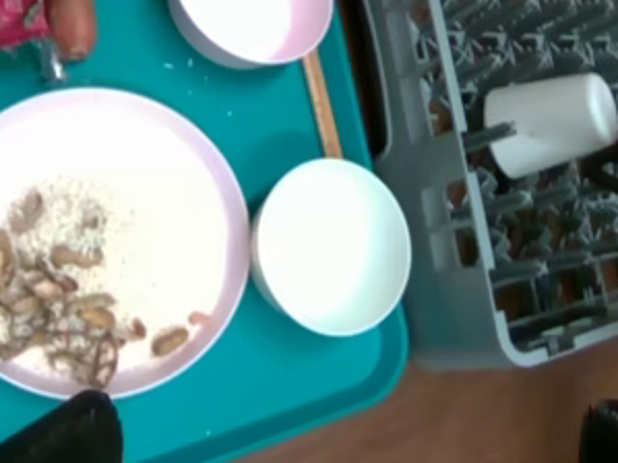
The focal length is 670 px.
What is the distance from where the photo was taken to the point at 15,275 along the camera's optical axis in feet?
1.27

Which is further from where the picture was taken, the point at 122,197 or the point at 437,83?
the point at 437,83

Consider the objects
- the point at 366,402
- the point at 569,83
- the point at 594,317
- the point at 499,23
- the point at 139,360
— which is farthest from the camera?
the point at 499,23

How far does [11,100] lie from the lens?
0.41 meters

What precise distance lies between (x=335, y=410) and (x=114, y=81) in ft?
0.89

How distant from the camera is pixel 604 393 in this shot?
62.2cm

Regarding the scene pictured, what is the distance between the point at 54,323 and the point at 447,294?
0.26m

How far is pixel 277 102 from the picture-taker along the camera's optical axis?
0.50 meters

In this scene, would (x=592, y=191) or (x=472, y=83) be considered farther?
(x=592, y=191)

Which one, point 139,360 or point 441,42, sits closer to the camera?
point 139,360

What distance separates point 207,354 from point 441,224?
0.18 metres

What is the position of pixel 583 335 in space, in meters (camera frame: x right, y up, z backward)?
(0.200, -0.076, -0.479)

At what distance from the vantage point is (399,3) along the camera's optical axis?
0.48m

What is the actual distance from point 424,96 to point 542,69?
7.75 inches

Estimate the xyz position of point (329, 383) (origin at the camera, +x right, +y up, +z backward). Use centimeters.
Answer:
(1.6, -10.9, -49.1)

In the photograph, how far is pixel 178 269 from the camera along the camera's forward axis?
43.9 cm

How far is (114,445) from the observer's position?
0.10 m

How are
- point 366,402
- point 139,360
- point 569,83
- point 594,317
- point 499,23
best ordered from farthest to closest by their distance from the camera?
point 499,23
point 594,317
point 366,402
point 569,83
point 139,360

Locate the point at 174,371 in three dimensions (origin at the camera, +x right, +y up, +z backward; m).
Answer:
(-0.080, -0.084, -0.418)

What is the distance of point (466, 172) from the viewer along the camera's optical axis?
45.2 cm

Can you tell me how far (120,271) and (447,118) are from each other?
0.25 m

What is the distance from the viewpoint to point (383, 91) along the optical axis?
0.51m

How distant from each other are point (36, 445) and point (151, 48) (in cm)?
41.7
